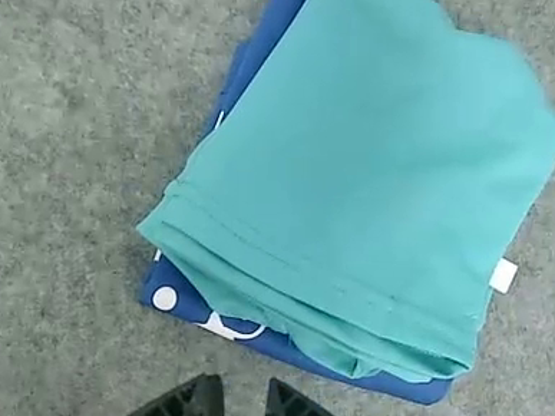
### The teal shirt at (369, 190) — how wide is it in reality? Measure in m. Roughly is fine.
0.14 m, roughly.

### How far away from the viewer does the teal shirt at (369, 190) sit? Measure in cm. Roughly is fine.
Approximately 27 cm.

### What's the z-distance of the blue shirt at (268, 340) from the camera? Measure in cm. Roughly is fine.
It's roughly 29 cm from the lens.

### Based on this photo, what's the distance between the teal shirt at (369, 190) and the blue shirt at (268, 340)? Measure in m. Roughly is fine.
I'd say 0.08 m.

